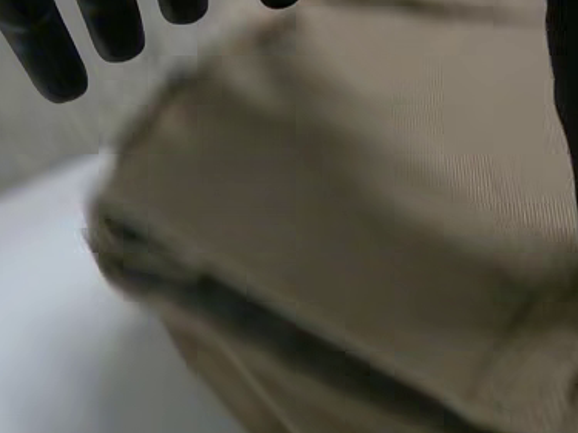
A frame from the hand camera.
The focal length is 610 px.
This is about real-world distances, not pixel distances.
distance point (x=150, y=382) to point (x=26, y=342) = 95 mm
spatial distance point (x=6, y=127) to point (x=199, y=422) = 332 mm
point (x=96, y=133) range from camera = 573 mm
